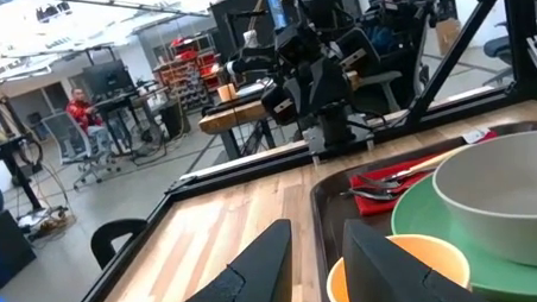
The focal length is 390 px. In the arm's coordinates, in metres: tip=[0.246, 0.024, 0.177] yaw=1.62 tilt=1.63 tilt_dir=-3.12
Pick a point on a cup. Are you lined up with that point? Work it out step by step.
Cup: pixel (434, 252)
Where the gripper would land if it went straight down: below the image
Error right in the image ≈ 0.060 m
Error up in the image ≈ 0.133 m
Image right, in the arm's axes = (cos(yaw), sin(yaw)) = (cos(1.62), sin(1.62)) = (-0.049, 0.999)
Image up, in the arm's axes = (-sin(yaw), cos(yaw)) = (-0.999, -0.049)
Move = error right × image right + error up × image up = 0.060 × (-0.049, 0.999) + 0.133 × (-0.999, -0.049) = (-0.136, 0.053) m
Goal = tip + move = (0.246, 0.024) + (-0.136, 0.053) = (0.110, 0.077) m
Length of the move = √((-0.136)² + 0.053²) = 0.146 m
Lined up (within 0.02 m)? 0.146 ≥ 0.02, so no
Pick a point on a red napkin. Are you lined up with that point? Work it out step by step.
Red napkin: pixel (371, 207)
Where the gripper would land if it went straight down: below the image
Error right in the image ≈ 0.051 m
Error up in the image ≈ 0.377 m
Image right, in the arm's axes = (cos(yaw), sin(yaw)) = (cos(1.62), sin(1.62)) = (-0.049, 0.999)
Image up, in the arm's axes = (-sin(yaw), cos(yaw)) = (-0.999, -0.049)
Move = error right × image right + error up × image up = 0.051 × (-0.049, 0.999) + 0.377 × (-0.999, -0.049) = (-0.379, 0.032) m
Goal = tip + move = (0.246, 0.024) + (-0.379, 0.032) = (-0.133, 0.056) m
Length of the move = √((-0.379)² + 0.032²) = 0.380 m
Lined up (within 0.02 m)? 0.380 ≥ 0.02, so no
